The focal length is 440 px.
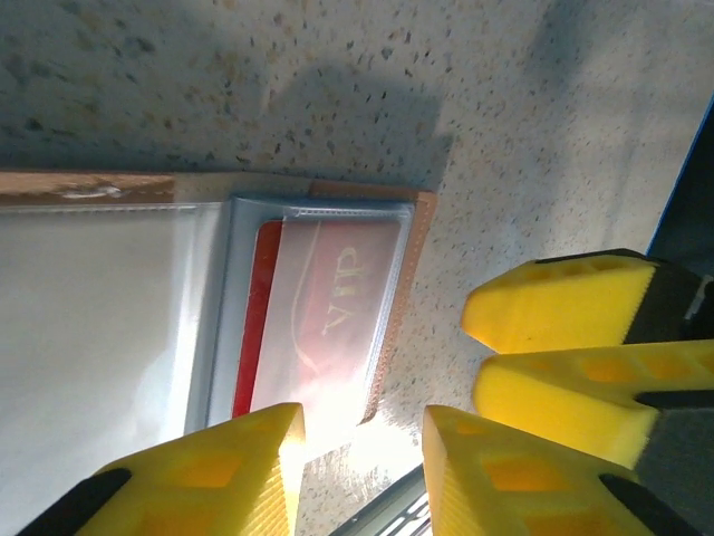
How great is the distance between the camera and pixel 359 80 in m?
0.13

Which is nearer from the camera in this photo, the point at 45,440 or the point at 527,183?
the point at 45,440

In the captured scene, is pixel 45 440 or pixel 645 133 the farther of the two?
pixel 645 133

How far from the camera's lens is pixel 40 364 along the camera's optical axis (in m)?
0.08

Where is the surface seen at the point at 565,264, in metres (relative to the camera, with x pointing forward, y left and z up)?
(0.159, -0.076, 0.001)

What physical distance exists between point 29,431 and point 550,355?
117 millimetres

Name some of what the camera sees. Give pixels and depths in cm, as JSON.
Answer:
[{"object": "card holder", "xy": [406, 279], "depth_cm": 17.0}, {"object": "red card", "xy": [335, 318], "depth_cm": 13.9}, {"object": "speckled table", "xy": [536, 145], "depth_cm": 21.6}]

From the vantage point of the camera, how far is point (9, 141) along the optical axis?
0.08m

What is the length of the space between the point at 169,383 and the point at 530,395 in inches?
3.44

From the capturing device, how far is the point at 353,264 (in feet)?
0.44

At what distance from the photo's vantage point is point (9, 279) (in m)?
0.07

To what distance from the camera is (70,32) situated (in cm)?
7.7

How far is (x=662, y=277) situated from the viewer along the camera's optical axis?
0.14 meters

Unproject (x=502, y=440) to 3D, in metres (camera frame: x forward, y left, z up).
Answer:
(0.072, -0.024, -0.029)

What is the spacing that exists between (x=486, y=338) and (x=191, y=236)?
0.355ft

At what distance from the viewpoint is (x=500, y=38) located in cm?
16.3

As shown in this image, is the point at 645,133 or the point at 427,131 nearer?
the point at 427,131

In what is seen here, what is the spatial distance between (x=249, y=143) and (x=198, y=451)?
7.3 cm
